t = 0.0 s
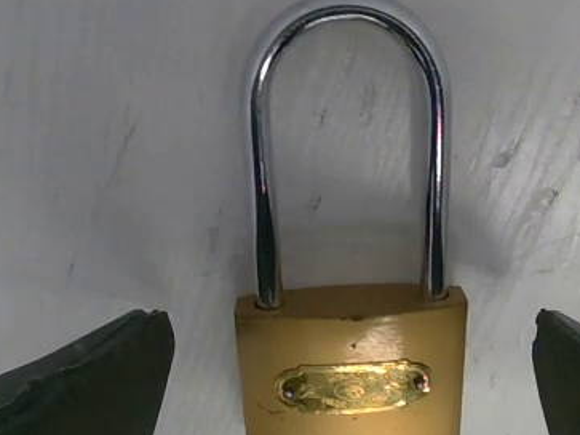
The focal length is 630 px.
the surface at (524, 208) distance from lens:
151 millimetres
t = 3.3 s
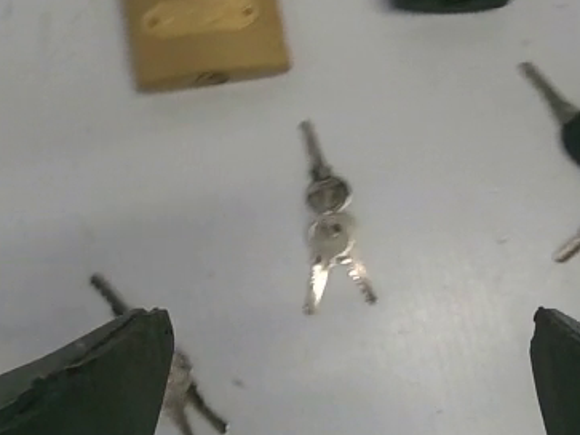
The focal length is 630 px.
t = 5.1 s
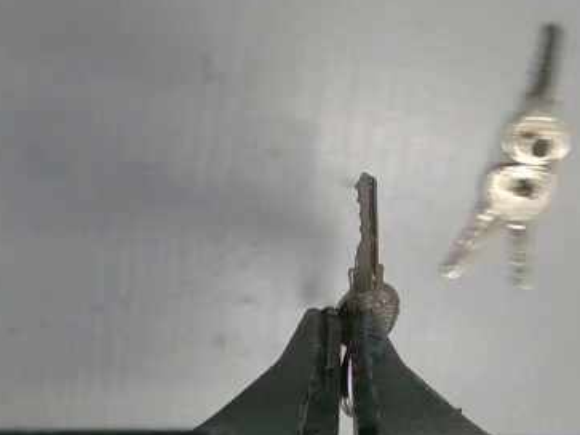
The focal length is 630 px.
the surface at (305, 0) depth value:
179 millimetres
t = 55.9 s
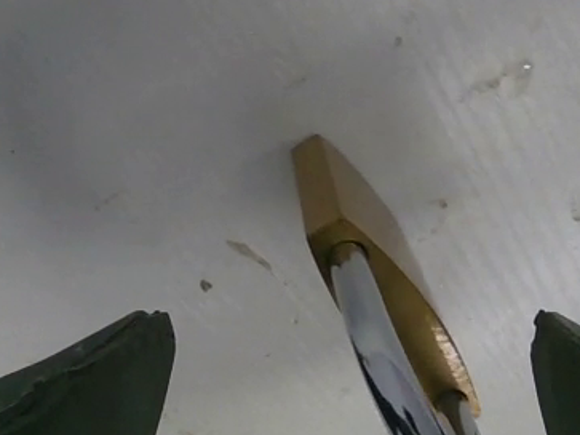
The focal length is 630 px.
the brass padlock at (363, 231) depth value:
124 millimetres
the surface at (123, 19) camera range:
150 millimetres
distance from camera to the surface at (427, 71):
159 millimetres
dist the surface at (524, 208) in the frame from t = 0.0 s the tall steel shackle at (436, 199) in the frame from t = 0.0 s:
23 millimetres
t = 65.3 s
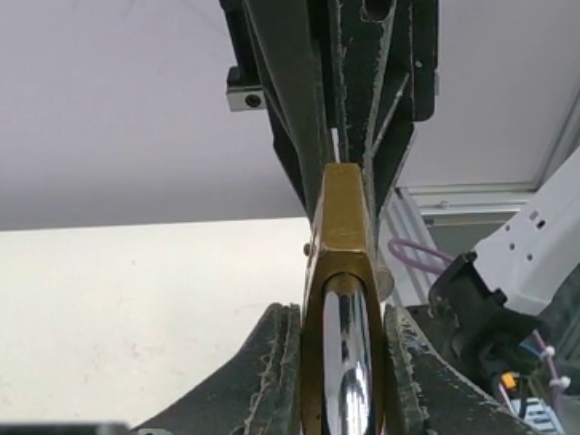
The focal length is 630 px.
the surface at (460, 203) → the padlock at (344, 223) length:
729 millimetres
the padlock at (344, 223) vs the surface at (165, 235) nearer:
the padlock at (344, 223)
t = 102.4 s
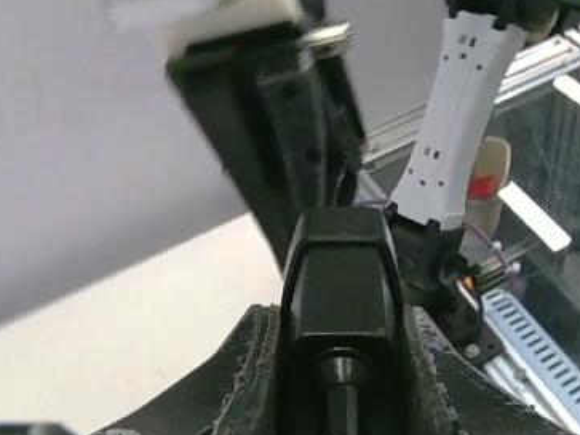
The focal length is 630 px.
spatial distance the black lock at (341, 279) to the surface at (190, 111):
158 millimetres
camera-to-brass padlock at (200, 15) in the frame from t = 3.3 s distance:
276 millimetres
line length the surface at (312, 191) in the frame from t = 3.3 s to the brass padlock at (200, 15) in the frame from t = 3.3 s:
89 millimetres
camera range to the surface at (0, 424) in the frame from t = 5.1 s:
200 millimetres
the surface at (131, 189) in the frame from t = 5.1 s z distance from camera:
187 millimetres
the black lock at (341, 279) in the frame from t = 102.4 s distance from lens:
127 millimetres
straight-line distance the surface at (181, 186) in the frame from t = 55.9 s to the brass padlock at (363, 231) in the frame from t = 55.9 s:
64 millimetres
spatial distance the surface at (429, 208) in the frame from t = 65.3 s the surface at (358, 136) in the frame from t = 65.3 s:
651 millimetres
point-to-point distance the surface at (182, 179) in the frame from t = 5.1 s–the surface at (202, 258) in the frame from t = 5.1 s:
25 millimetres
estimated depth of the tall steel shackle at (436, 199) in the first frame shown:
148 millimetres
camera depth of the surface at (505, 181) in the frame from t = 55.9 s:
174 millimetres
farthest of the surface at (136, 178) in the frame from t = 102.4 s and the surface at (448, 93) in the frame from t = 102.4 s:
the surface at (136, 178) in the frame from t = 102.4 s
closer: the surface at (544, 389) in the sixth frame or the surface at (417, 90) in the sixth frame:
the surface at (544, 389) in the sixth frame
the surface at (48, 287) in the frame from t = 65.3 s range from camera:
649 millimetres
